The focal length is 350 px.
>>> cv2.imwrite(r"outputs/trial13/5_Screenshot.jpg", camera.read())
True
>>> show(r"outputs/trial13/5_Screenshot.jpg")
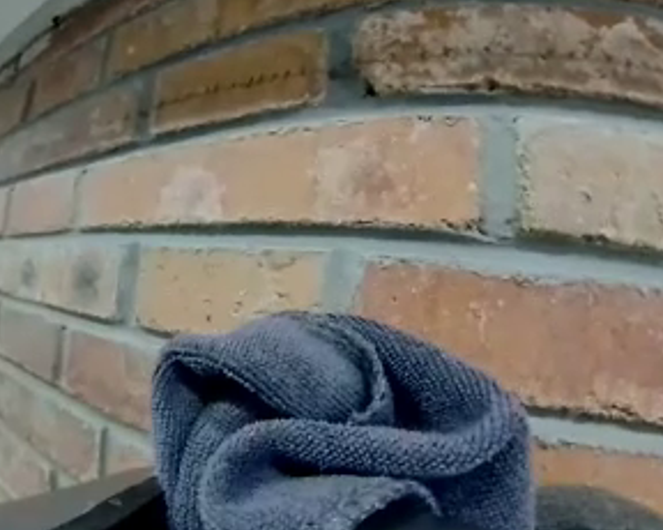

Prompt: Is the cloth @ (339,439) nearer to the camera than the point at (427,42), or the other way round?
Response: the cloth @ (339,439)

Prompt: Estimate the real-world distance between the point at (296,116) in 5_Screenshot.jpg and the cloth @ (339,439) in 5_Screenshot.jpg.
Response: 13.9 cm

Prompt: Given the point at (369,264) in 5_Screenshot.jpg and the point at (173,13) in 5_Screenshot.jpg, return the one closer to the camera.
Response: the point at (369,264) in 5_Screenshot.jpg

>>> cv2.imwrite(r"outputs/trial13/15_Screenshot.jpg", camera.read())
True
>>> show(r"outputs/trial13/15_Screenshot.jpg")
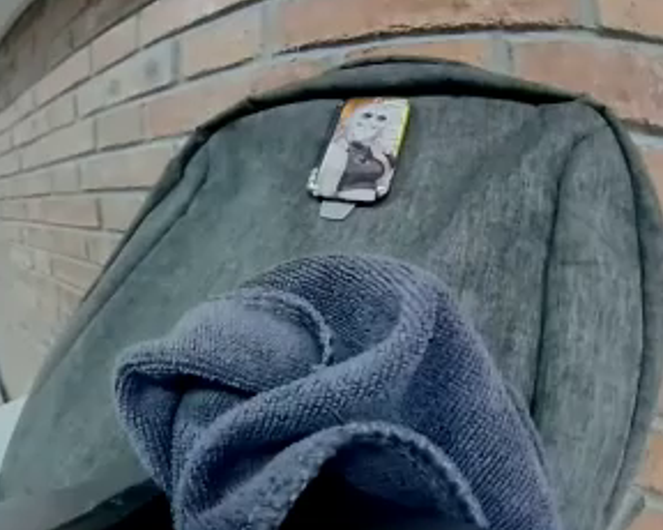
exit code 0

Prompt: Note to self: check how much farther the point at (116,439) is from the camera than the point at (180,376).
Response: 3.0 cm

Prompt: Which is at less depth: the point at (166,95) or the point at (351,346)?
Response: the point at (351,346)

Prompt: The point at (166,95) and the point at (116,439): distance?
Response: 36.5 cm

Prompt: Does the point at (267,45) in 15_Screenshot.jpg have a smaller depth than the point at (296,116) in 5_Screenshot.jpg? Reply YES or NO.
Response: NO

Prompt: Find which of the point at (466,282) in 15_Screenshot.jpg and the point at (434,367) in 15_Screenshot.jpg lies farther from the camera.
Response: the point at (466,282) in 15_Screenshot.jpg

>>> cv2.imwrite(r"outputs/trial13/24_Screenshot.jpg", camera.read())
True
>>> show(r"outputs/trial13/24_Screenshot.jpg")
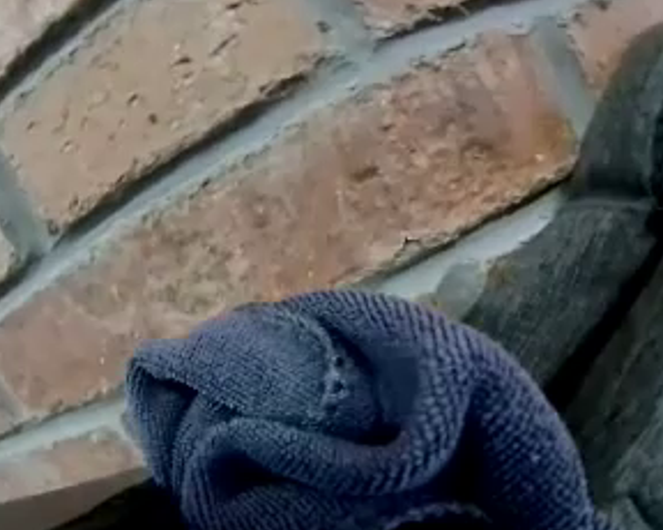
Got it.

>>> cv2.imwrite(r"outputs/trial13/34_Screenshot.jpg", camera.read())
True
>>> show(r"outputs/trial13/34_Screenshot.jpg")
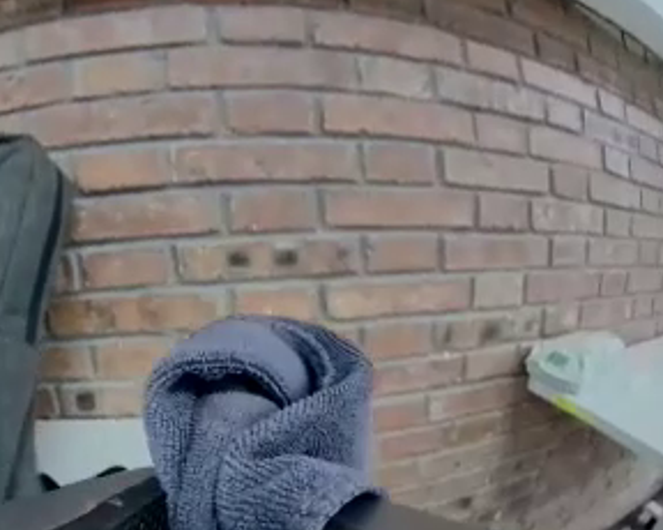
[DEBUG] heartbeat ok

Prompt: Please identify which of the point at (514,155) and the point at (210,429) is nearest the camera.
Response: the point at (210,429)

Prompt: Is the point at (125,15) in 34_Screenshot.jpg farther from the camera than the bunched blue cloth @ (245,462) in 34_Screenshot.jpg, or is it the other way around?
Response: the point at (125,15) in 34_Screenshot.jpg

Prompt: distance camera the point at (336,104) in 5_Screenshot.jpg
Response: 15.6 cm

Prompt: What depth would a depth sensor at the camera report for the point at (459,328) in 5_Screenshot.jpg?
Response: 13.2 cm

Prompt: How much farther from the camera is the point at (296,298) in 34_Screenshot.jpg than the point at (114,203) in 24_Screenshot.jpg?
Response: 35.3 cm

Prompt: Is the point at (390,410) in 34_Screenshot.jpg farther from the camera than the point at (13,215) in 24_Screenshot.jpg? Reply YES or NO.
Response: YES

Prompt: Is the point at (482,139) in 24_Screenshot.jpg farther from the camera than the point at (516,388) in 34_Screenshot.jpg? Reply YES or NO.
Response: NO

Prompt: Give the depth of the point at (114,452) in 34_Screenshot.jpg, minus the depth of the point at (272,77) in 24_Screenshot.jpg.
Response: 26.3 cm

